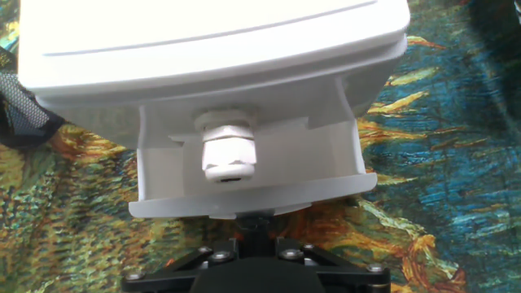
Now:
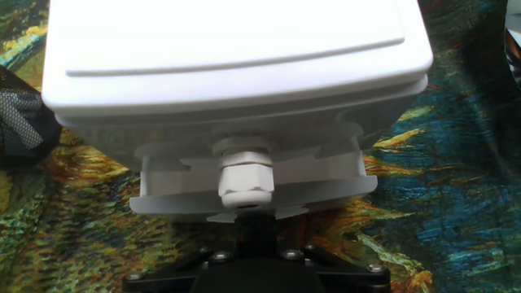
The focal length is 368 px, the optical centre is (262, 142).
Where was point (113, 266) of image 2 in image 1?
[122, 238]
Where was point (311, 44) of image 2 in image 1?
[283, 11]
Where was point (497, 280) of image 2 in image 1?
[502, 242]
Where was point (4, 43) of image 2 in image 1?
[7, 25]
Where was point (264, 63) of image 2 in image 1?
[234, 34]
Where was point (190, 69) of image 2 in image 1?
[160, 45]
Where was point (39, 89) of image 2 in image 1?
hidden
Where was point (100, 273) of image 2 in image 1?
[111, 244]
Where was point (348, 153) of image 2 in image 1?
[340, 122]
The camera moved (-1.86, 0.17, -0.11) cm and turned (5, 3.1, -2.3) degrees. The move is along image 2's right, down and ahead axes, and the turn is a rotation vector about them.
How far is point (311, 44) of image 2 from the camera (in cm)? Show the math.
Match in image 1: (283, 11)
Lens distortion: small
With the camera's turn undone = (283, 11) rotated by (-5, -3.1, 2.3) degrees = (267, 47)
Disparity in x = 267 - 311 = -44 px
Pixels from centre = 267 - 262 = 5 px
Depth = (focal length · move right - pixels from centre · move ahead) / disparity = (368 · (-1.86) - 5 · (-0.11)) / (-44) = (-684.48 - (-0.55)) / (-44) = -683.93 / (-44) = 15.5 cm
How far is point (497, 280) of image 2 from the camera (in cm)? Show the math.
Match in image 1: (502, 242)
Lens distortion: small
With the camera's turn undone = (502, 242) rotated by (-5, -3.1, 2.3) degrees = (476, 283)
Disparity in x = 476 - 497 = -21 px
Pixels from centre = 476 - 262 = 214 px
Depth = (focal length · move right - pixels from centre · move ahead) / disparity = (368 · (-1.86) - 214 · (-0.11)) / (-21) = (-684.48 - (-23.54)) / (-21) = -660.94 / (-21) = 31.5 cm
